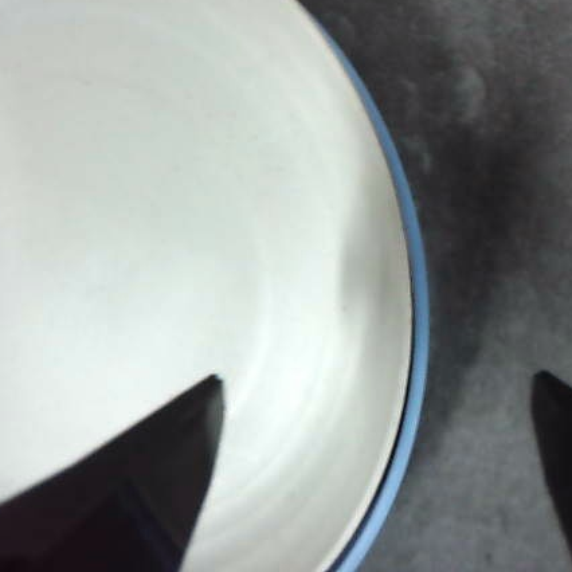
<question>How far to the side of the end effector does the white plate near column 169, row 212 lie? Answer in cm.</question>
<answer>6.1 centimetres to the left.</answer>
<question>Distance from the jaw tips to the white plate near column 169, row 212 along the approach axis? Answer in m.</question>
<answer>0.066 metres.</answer>
